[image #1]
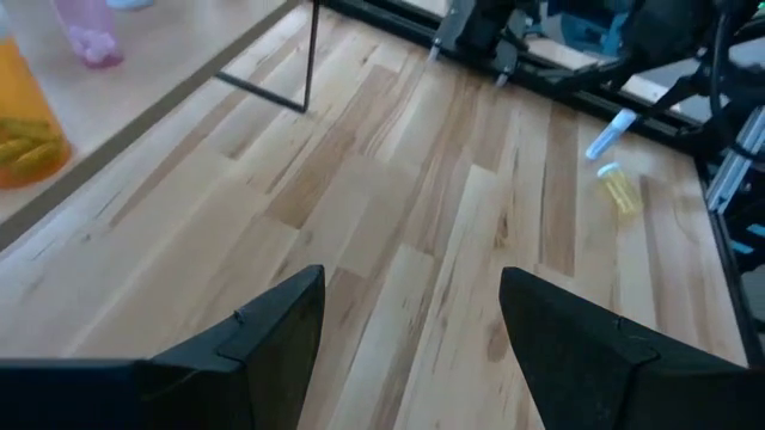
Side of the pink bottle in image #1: left.
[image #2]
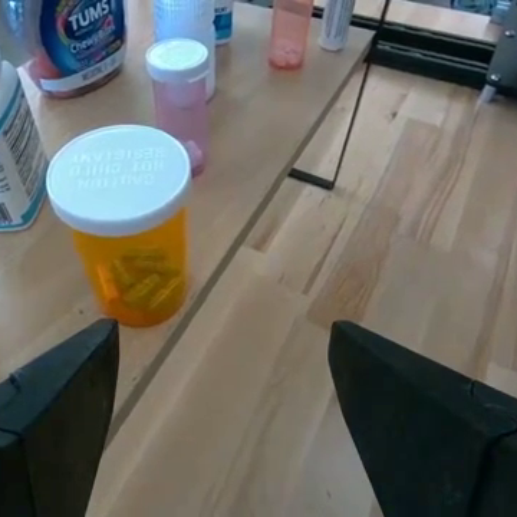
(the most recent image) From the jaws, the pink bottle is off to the left as seen in the photo.
